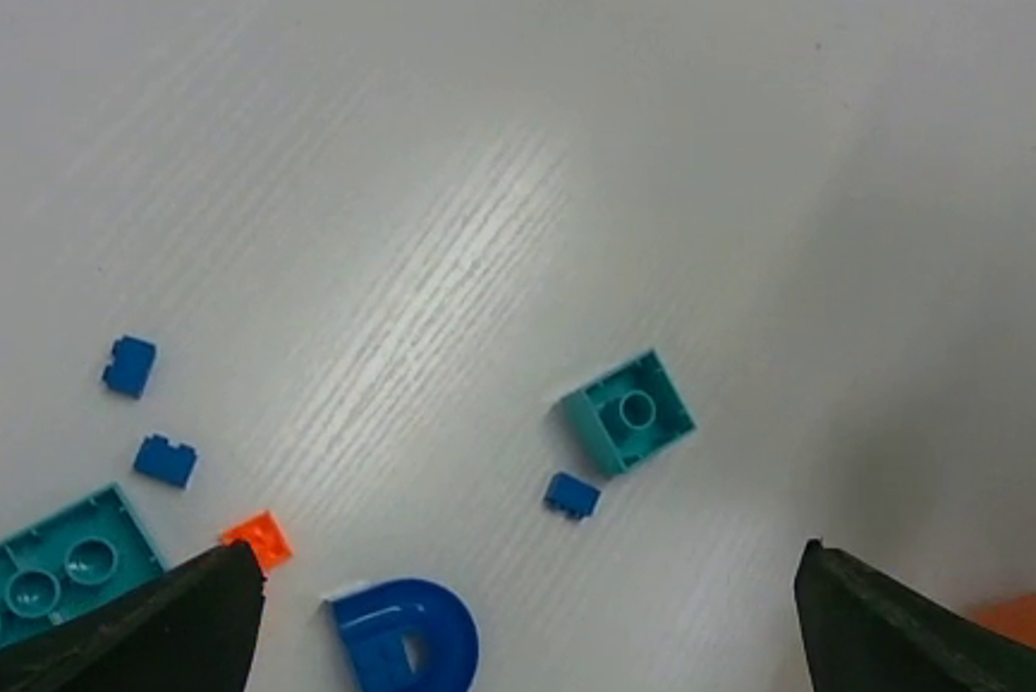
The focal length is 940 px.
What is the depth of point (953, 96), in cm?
40.6
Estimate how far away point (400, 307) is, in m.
0.311
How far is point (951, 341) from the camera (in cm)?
39.0
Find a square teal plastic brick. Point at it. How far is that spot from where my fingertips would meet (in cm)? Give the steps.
Where the fingertips would meet: pixel (523, 570), depth ≈ 14.9 cm
Square teal plastic brick: pixel (630, 415), depth ≈ 32.3 cm
Ahead = object depth − fingertip depth = 32.3 − 14.9 = 17.4 cm
Right of the fingertips ≈ 2.9 cm
Down from the fingertips ≈ -3.2 cm
Straight-line distance = √(ahead² + right² + down²) = √(17.4² + 2.9² + (-3.2)²) = 17.9 cm
